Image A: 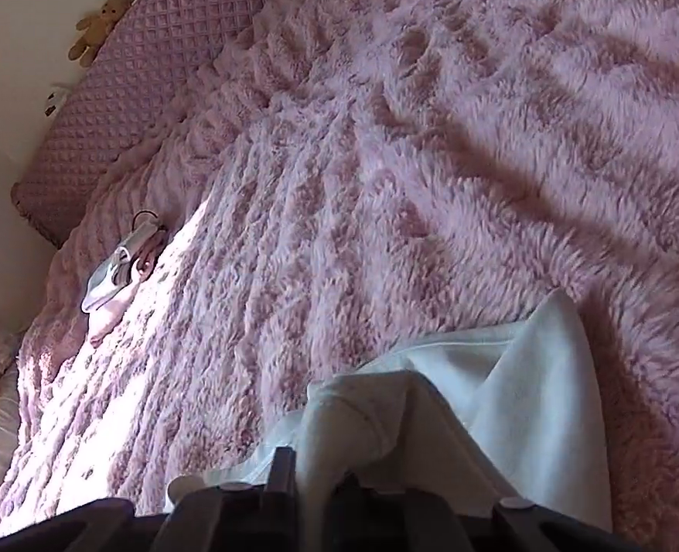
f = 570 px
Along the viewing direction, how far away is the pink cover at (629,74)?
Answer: 29.8 cm
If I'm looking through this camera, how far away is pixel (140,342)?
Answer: 94.2 cm
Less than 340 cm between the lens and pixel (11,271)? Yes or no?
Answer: Yes
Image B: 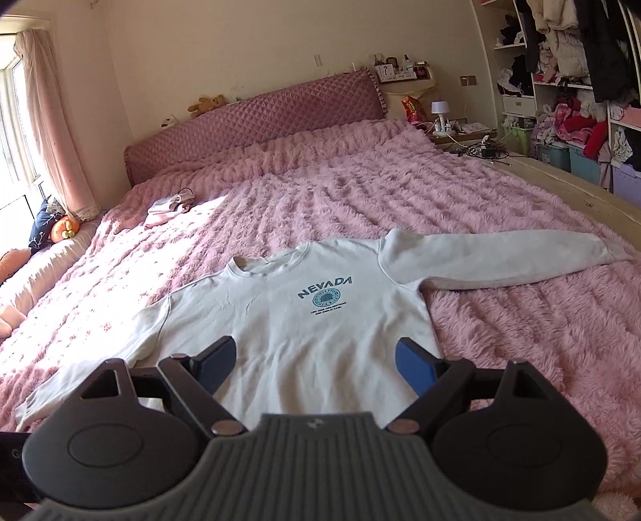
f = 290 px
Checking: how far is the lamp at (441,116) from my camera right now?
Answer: 141.5 cm
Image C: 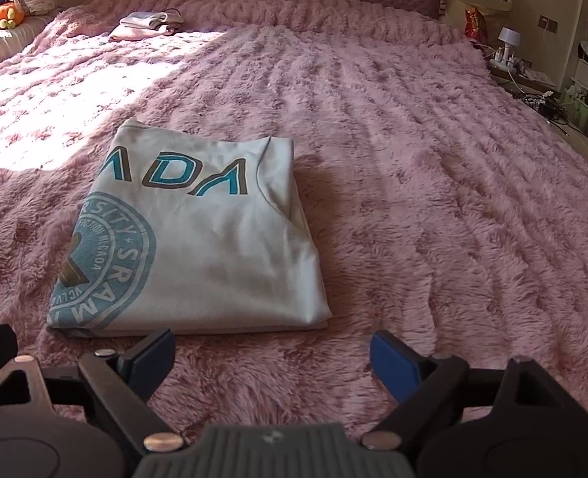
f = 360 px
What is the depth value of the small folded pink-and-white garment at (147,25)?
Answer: 121.2 cm
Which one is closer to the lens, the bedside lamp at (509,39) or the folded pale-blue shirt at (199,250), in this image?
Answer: The folded pale-blue shirt
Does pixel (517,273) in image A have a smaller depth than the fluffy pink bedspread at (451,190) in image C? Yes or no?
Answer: Yes
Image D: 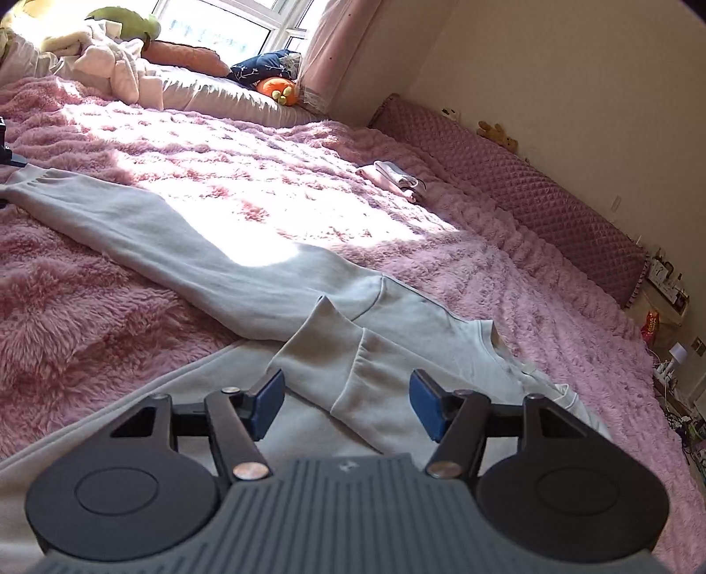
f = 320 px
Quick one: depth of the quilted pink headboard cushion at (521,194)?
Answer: 169.3 cm
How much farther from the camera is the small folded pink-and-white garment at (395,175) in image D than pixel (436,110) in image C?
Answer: 49.5 cm
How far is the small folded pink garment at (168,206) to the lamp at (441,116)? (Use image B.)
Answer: 156.0 cm
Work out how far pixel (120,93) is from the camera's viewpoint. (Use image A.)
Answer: 182.2 cm
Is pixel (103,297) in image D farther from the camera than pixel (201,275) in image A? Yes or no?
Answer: No
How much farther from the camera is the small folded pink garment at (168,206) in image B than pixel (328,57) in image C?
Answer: 35.2 cm
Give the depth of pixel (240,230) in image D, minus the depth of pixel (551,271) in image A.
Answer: 10.3 cm
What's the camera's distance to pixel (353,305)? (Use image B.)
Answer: 46.5 cm
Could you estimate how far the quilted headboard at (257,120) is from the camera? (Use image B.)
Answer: 194.0 cm
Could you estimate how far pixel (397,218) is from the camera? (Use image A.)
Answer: 43.7 cm
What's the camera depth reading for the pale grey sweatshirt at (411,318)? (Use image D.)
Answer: 38.6 cm
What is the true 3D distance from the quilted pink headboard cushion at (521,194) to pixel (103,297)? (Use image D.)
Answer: 201.1 cm
